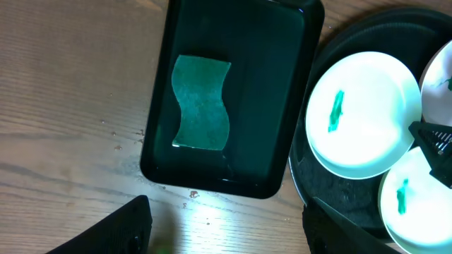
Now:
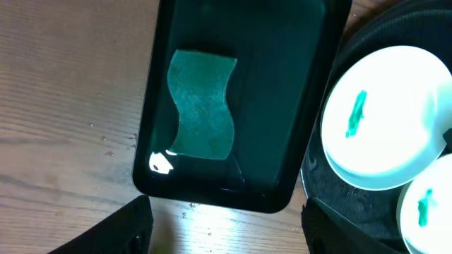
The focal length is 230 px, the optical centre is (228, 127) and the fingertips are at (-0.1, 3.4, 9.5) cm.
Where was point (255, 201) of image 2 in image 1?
[249, 190]
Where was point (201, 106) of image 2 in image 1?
[200, 103]
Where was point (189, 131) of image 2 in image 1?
[190, 125]
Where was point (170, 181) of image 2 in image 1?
[173, 171]
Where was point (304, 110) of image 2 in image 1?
[290, 107]
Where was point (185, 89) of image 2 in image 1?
[187, 88]
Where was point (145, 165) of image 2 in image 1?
[150, 157]
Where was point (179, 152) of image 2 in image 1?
[181, 144]
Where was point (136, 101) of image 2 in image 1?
[143, 100]
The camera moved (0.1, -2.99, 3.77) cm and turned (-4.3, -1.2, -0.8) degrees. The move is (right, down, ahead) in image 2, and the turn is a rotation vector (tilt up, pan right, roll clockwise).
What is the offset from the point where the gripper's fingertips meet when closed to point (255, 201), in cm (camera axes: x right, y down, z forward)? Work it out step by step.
Match in image 1: (249, 190)
Lens distortion: small
Corrected for the turn = (249, 190) rotated by (4.3, 1.2, 0.8) degrees = (253, 172)
Shift in y = 172 - 201 = -29 px
Pixels from centre = 172 - 127 = 45 px
Depth = (focal length * move down - pixels from centre * move ahead) / shift = (230 * (-2.99) - 45 * 3.77) / (-29) = (-687.7 - 169.65) / (-29) = -857.35 / (-29) = 29.6 cm
Right of the camera = (x - centre x) * depth / focal length = (255 - 228) * 29.6 / 230 = 3.5 cm
Down from the camera = (y - centre y) * depth / focal length = (201 - 127) * 29.6 / 230 = 9.5 cm
From the fingertips = (right, down, depth) - fingertips = (3.5, 9.5, 29.6) - (-0.1, 3.4, 9.5) = (3.6, 6.1, 20.1) cm
Is that point where the fingertips would close? no
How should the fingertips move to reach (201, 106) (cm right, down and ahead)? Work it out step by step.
Match in image 1: (200, 103)
Lens distortion: small
Corrected for the turn = (200, 103) rotated by (4.3, 1.2, 0.8) degrees = (205, 85)
Shift in y = 85 - 106 = -21 px
Pixels from centre = 85 - 127 = -42 px
Depth = (focal length * move down - pixels from centre * move ahead) / shift = (230 * (-2.99) - (-42) * 3.77) / (-21) = (-687.7 - (-158.34)) / (-21) = -529.36 / (-21) = 25.2 cm
Right of the camera = (x - centre x) * depth / focal length = (201 - 228) * 25.2 / 230 = -3.0 cm
Down from the camera = (y - centre y) * depth / focal length = (106 - 127) * 25.2 / 230 = -2.3 cm
From the fingertips = (right, down, depth) - fingertips = (-3.0, -2.3, 25.2) - (-0.1, 3.4, 9.5) = (-2.9, -5.7, 15.7) cm
Is that point where the fingertips would close? no
